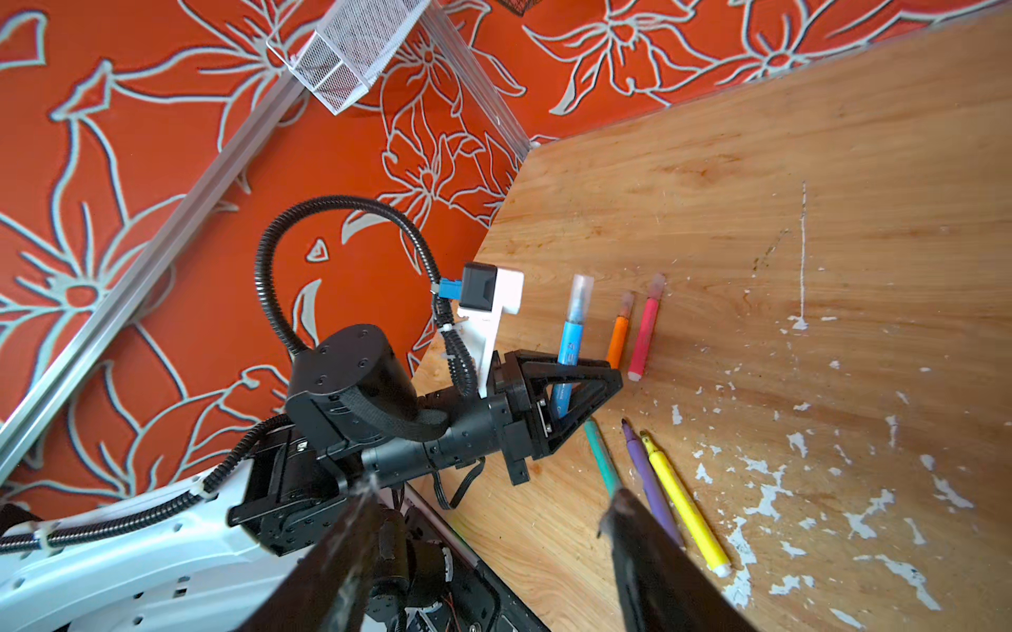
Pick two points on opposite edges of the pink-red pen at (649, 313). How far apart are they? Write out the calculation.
Actual size ~ 13.6 cm
Opposite edges: (633, 380), (660, 274)
Size in the image = sqrt((660 - 633)**2 + (380 - 274)**2) = 109 px
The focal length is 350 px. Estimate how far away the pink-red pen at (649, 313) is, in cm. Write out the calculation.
Distance from the camera = focal length * actual size / size in the image = 350 * 13.6 / 109 = 43.7 cm
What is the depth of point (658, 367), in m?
0.405
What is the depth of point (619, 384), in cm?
27.8
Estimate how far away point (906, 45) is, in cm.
40.6
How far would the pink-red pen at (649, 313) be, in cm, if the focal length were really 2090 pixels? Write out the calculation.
Distance from the camera = focal length * actual size / size in the image = 2090 * 13.6 / 109 = 260.8 cm
